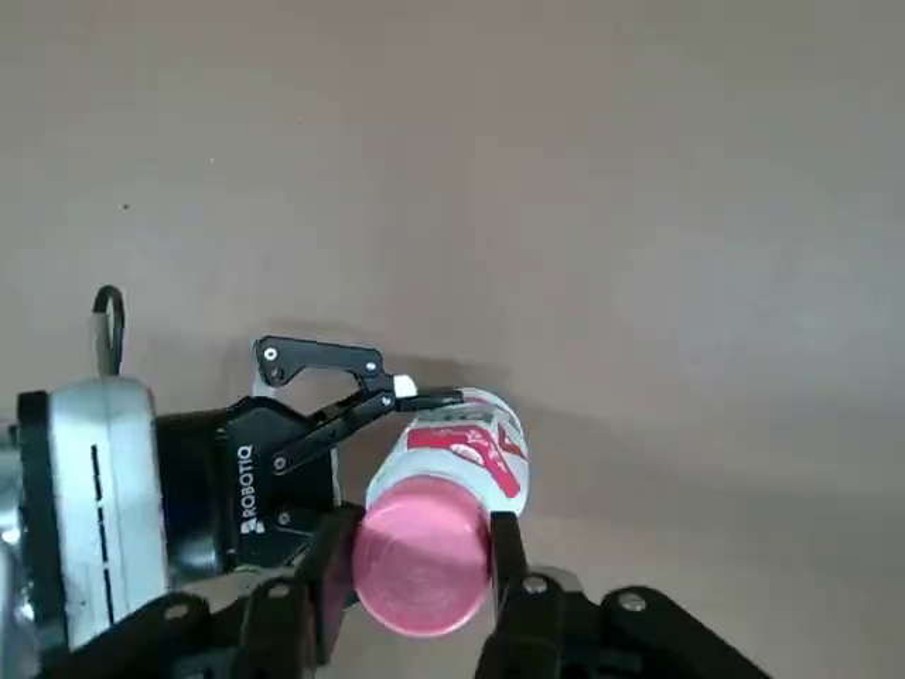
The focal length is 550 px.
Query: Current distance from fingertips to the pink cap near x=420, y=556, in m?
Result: 0.019 m.
